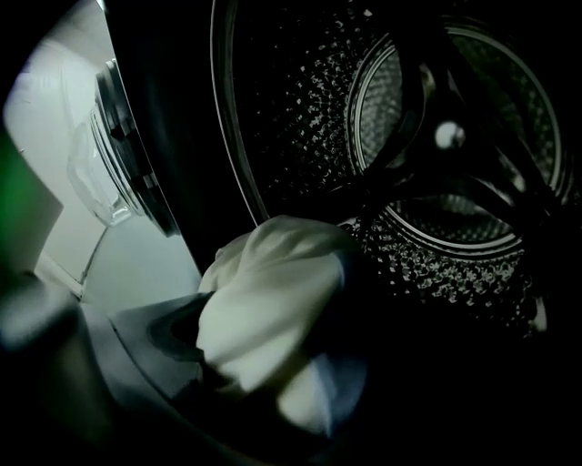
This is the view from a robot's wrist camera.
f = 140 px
**Question:** Is point [239, 184] more in the foreground than point [369, 129]? Answer in JSON.
**Answer:** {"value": true}

**Question:** the camera and point [173, 165] less than 7 cm apart? Answer in JSON.
**Answer:** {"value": false}

**Question:** Is point [357, 148] nearer the camera than point [329, 135], or is it the reverse? Answer in JSON.
**Answer:** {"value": "point [329, 135]"}

**Question:** distance from camera to point [229, 124] (centimeters)? Answer in JSON.
**Answer:** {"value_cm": 12.3}

**Question:** For this image, determine the depth of point [353, 167]. Report lengths in centimeters. Answer in JSON.
**Answer:** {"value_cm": 34.7}

